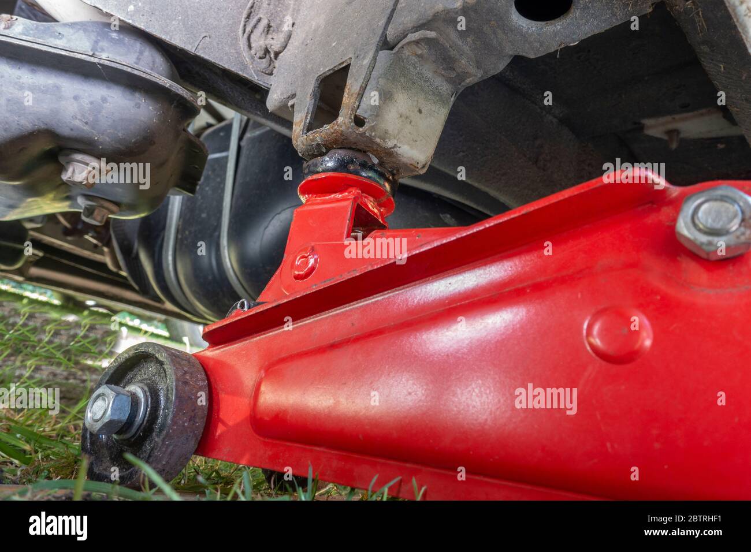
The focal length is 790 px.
* **estimated width of the bolt with washer at 117,410:** 26 mm
* **the jack caster wheel at 145,414 - width:** 70 mm
